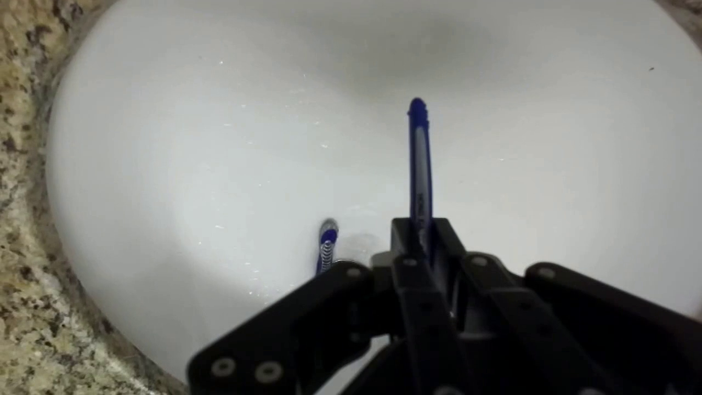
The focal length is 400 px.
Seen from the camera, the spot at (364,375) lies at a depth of 8.5 cm.
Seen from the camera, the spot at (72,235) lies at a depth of 24.1 cm.
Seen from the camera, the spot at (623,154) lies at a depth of 23.8 cm.
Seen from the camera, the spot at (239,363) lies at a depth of 8.5 cm.
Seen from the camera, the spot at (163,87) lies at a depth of 21.2 cm.
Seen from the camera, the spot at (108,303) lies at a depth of 25.8 cm.
